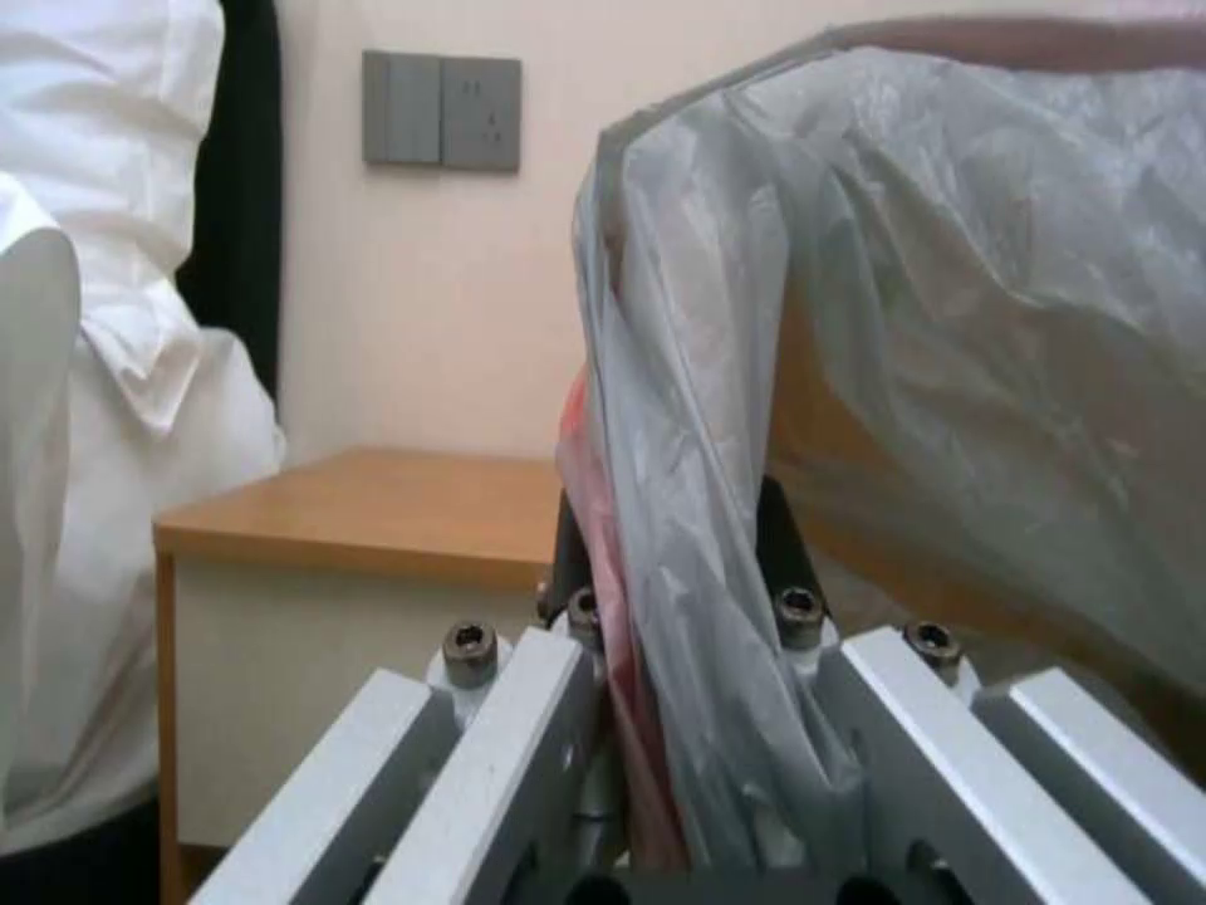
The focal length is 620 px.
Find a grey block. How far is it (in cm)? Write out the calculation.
Pixel: (484, 89)
Edge pixels: (441, 115), (520, 115)
Apparent span = 520 - 441 = 79 px
True span: about 8.5 cm
Distance from the camera = focal length * true span / apparent span = 620 * 8.5 / 79 = 66.7 cm
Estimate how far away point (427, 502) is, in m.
0.47
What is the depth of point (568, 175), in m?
0.67
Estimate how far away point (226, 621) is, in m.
0.36
